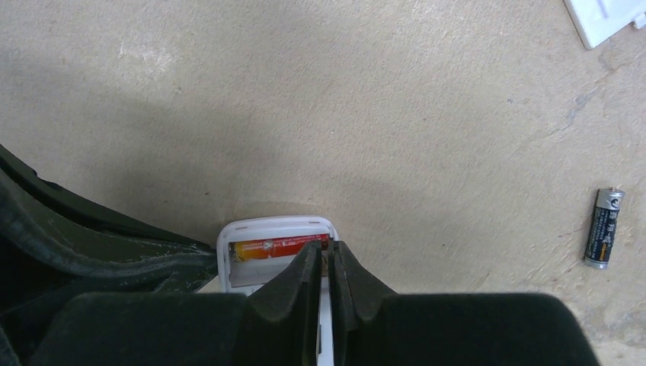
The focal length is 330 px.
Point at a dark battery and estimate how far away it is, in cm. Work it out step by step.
Pixel: (609, 196)
Edge pixels: (594, 268), (612, 188)
Apparent span = √((612 - 594)² + (268 - 188)²) = 82 px
Physical span ≈ 4.3 cm
Depth = focal length × physical span / apparent span = 330 × 4.3 / 82 = 17.3 cm
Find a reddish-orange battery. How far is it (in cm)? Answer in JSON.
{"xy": [265, 248], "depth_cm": 15.1}
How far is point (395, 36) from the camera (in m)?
0.146
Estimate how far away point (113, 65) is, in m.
0.140
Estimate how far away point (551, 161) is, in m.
0.165
